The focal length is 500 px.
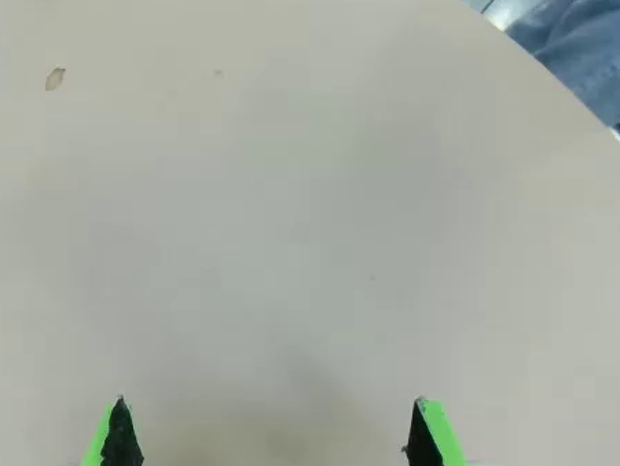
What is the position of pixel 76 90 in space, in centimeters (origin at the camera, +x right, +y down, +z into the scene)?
(-13.2, -8.4, 25.7)

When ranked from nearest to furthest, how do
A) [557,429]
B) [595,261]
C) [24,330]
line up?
[24,330], [557,429], [595,261]

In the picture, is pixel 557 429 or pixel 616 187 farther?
pixel 616 187

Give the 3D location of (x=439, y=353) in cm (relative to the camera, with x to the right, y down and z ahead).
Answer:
(7.3, 6.7, 26.9)

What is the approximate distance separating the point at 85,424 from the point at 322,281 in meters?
0.144

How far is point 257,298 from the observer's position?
0.831ft

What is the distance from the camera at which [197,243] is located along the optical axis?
0.829 feet

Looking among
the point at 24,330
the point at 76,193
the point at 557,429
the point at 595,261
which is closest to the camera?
the point at 24,330

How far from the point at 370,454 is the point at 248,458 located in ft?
0.215

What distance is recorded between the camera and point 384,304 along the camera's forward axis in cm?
26.8

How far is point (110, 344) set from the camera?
23.1cm

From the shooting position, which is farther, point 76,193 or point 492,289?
point 492,289

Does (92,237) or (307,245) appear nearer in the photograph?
(92,237)

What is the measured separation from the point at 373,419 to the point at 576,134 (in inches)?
9.95

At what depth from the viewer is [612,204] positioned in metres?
0.326

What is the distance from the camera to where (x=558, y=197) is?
1.029 ft

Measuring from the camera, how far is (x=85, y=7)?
10.62 inches

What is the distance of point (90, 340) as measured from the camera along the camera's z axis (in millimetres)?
229

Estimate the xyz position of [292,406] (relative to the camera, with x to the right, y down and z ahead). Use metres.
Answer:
(-0.008, 0.088, 0.245)

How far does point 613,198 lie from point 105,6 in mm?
377

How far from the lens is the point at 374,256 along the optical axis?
273 mm

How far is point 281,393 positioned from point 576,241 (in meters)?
0.222

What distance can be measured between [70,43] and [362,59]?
180 millimetres
